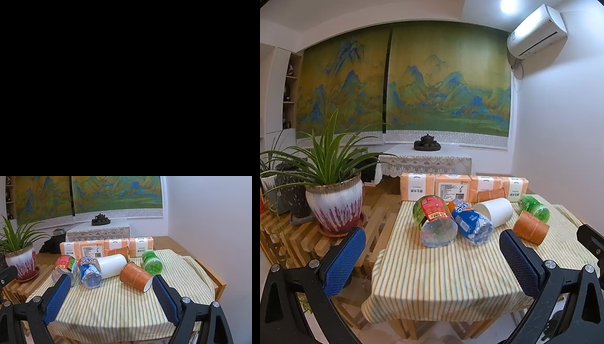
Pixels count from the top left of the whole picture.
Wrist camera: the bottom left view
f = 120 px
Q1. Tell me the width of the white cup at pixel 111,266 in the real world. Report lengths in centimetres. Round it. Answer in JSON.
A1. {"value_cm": 7}

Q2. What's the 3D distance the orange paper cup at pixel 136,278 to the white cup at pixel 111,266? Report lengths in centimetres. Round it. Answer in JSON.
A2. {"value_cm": 10}

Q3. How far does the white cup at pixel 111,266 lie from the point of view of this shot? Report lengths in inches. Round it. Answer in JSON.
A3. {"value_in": 15}

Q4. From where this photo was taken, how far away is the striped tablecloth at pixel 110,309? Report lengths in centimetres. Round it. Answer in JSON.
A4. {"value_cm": 26}

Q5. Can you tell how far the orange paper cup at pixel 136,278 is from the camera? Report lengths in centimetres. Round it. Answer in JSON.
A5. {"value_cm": 31}

